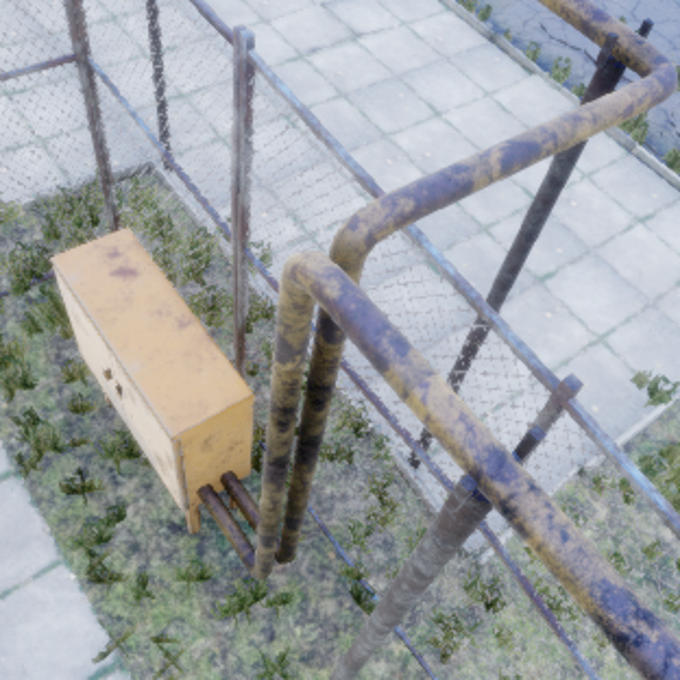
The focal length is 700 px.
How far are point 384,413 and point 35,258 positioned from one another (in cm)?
473

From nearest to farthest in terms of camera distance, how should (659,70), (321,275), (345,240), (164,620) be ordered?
(321,275), (345,240), (659,70), (164,620)

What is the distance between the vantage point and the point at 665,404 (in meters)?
7.47

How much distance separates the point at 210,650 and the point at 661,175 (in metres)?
8.60

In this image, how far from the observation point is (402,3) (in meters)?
11.7

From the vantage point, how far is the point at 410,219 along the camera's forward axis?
2.38m

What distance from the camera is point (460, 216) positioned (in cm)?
897

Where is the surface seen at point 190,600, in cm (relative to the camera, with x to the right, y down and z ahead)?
(-127, 222, 585)

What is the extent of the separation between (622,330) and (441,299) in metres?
2.18

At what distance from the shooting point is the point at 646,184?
9.84 metres

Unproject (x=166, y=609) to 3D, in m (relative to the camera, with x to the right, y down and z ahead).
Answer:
(-1.45, 2.27, 5.79)

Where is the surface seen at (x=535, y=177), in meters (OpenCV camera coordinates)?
(2.67, -2.20, 9.61)

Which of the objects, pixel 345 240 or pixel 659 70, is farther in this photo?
pixel 659 70

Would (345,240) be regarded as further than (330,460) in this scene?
No

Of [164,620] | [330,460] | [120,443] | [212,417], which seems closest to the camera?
[212,417]

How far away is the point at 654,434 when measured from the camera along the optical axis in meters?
7.43

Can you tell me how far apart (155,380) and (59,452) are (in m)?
2.35

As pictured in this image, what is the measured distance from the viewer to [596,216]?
30.5ft

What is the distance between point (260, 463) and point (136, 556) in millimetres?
1336

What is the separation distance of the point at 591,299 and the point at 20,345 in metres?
6.44

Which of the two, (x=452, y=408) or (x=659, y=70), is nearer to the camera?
(x=452, y=408)

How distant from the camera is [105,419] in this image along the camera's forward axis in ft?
22.0

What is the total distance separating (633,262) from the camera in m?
8.90
